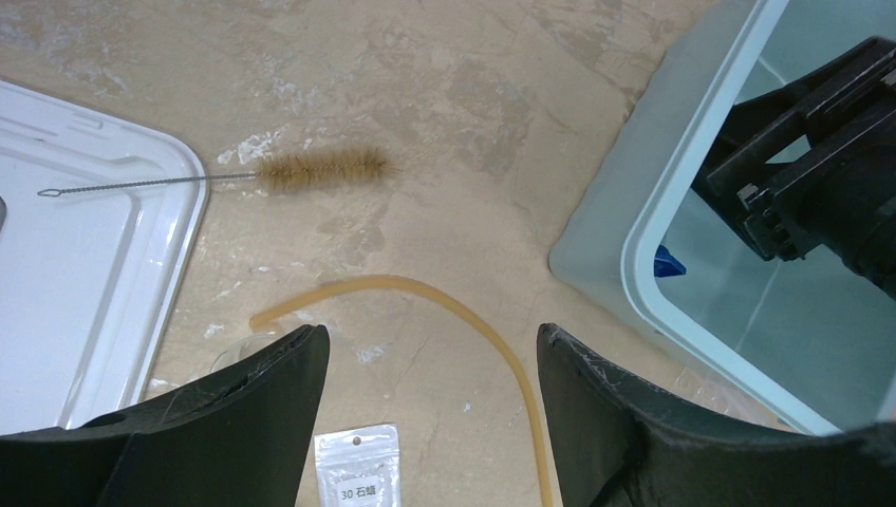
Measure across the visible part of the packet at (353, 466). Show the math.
Real span ~ 5.9 cm
Opposite edges: (316, 468), (399, 464)
Apparent span = sqrt((399 - 316)**2 + (468 - 464)**2) = 83 px
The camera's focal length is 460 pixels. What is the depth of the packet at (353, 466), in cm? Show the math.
Depth = focal length * real span / apparent span = 460 * 5.9 / 83 = 32.7 cm
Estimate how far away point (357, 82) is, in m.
0.330
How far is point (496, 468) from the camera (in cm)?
36.1
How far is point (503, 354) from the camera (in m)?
0.362
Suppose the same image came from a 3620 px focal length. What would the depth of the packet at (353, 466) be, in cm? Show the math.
Depth = focal length * real span / apparent span = 3620 * 5.9 / 83 = 257.3 cm
